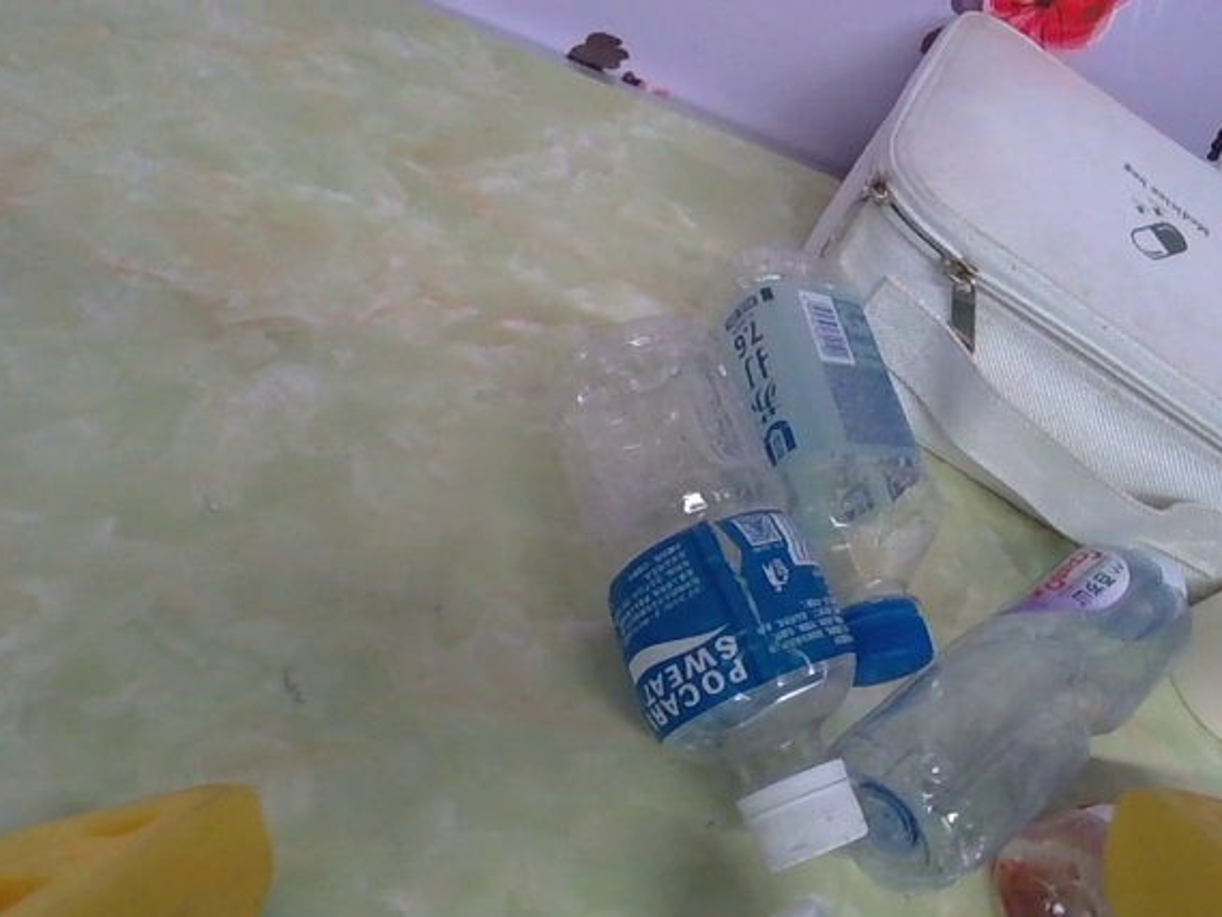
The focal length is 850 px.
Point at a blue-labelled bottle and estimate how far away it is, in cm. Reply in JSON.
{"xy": [733, 638], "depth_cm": 21.7}
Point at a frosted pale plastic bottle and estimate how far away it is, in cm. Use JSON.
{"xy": [958, 761], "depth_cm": 23.2}
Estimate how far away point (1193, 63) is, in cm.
44.8
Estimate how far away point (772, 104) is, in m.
0.481
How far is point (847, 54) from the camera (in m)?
0.455
